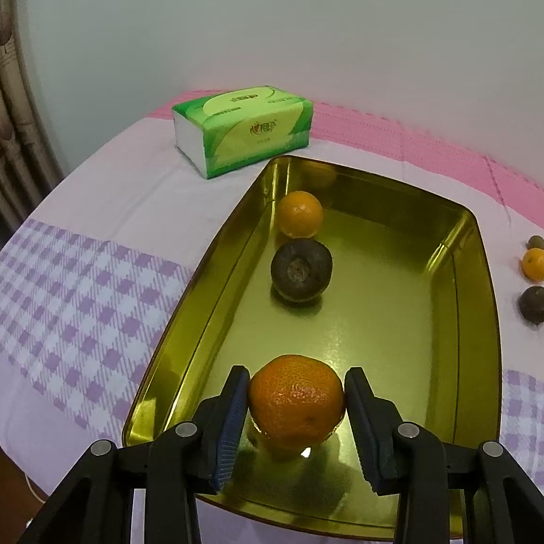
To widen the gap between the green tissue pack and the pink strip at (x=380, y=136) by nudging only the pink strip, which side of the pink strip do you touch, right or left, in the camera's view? left
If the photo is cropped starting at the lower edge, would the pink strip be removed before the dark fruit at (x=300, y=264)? no
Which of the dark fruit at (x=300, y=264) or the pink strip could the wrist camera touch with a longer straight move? the pink strip
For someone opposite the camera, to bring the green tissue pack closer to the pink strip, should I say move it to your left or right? left
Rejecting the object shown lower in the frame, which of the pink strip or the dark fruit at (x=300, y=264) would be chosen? the pink strip
